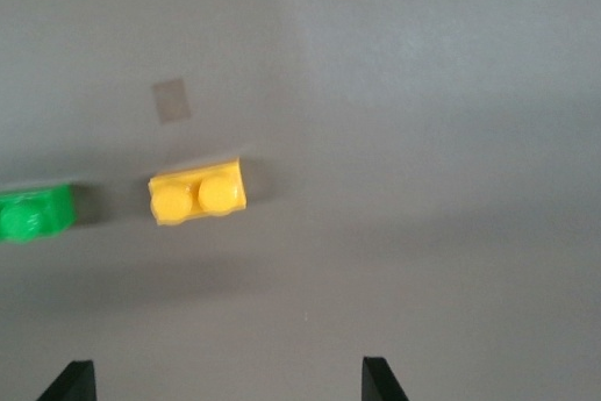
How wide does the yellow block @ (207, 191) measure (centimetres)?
3.6 centimetres
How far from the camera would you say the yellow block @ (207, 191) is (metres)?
0.295 metres
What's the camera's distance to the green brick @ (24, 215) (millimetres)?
297 millimetres
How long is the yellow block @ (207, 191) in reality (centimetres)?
6.1 centimetres
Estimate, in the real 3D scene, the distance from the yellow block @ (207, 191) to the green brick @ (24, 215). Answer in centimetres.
12.3 centimetres
